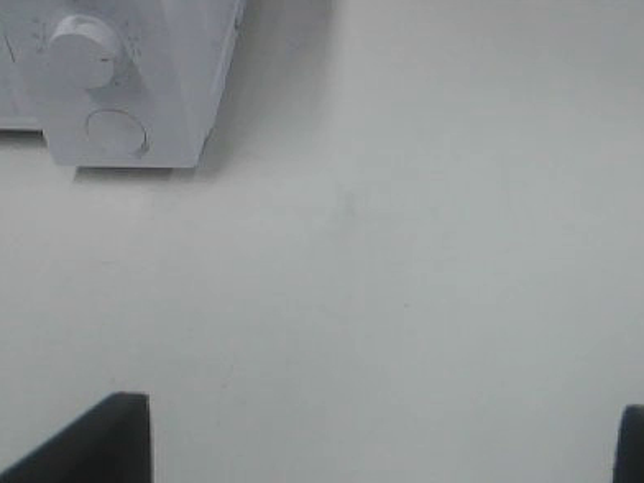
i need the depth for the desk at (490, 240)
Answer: It's about 0.490 m away.
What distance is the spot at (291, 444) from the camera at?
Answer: The depth is 0.406 m.
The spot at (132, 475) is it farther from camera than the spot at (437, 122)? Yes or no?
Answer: no
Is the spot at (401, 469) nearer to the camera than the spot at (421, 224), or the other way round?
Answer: Going with the spot at (401, 469).
